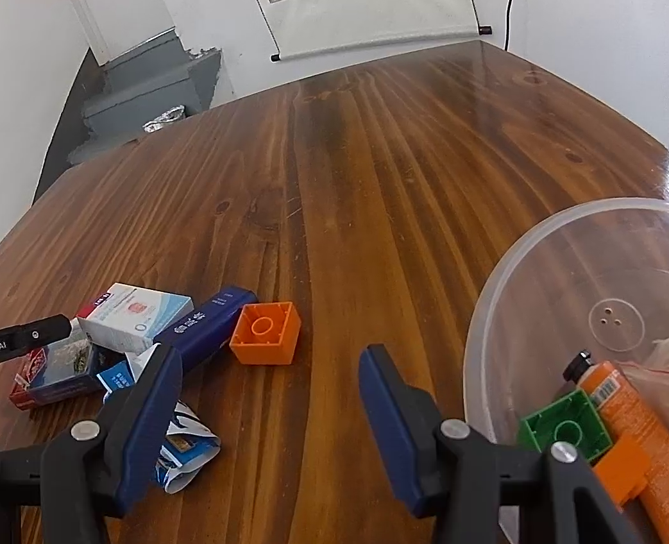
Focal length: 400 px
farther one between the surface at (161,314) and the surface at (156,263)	The surface at (156,263)
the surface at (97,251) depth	38.4 centimeters
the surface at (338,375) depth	20.7 centimeters
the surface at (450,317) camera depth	21.7 centimeters
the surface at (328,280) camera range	26.2 centimeters
